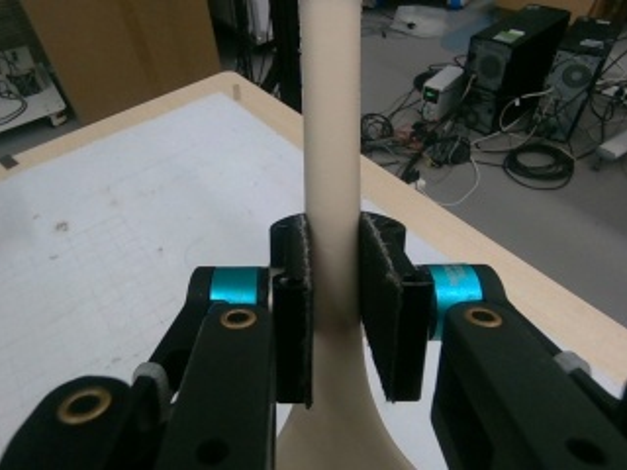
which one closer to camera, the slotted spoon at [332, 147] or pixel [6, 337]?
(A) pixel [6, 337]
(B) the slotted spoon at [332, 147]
B
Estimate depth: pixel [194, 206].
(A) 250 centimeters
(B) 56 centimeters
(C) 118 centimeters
B
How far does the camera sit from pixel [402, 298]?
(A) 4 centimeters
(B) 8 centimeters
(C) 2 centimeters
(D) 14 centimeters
B
